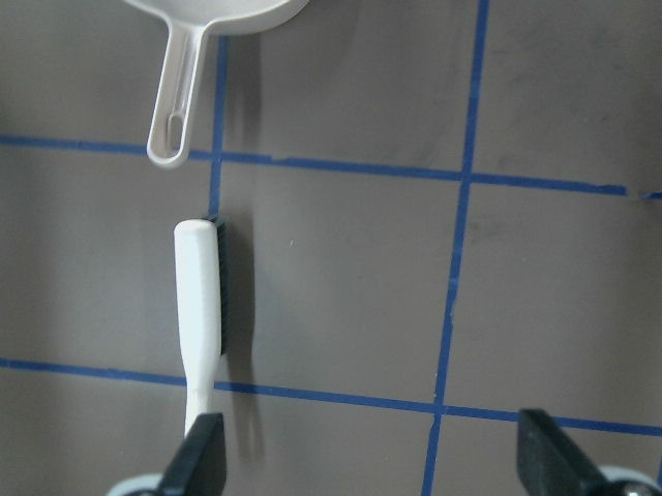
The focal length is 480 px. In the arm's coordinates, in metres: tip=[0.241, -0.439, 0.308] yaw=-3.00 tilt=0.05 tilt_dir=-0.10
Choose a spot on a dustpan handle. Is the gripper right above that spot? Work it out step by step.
Dustpan handle: at (169, 144)
Spot straight below the gripper: (362, 280)
Offset right in the picture ≈ -0.172 m
Offset up in the picture ≈ 0.132 m
Picture right, in the arm's axes = (cos(yaw), sin(yaw)) = (cos(-3.00), sin(-3.00)) = (-0.990, -0.141)
Picture up, in the arm's axes = (-sin(yaw), cos(yaw)) = (0.141, -0.990)
Move = offset right × picture right + offset up × picture up = -0.172 × (-0.990, -0.141) + 0.132 × (0.141, -0.990) = (0.189, -0.106) m
Goal = tip + move = (0.241, -0.439) + (0.189, -0.106) = (0.430, -0.545) m
Length of the move = √(0.189² + (-0.106)²) = 0.217 m
Lined up (within 0.02 m)? 0.217 ≥ 0.02, so no
